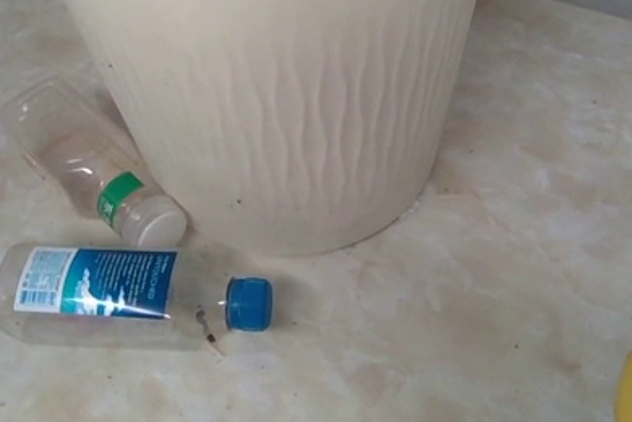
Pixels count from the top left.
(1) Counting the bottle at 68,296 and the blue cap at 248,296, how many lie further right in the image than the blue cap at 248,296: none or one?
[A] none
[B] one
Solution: [A] none
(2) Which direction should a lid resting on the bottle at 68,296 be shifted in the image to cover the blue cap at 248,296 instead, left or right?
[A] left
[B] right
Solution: [B] right
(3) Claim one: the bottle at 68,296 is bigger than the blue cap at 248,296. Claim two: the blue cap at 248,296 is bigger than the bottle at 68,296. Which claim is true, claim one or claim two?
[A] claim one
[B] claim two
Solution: [A] claim one
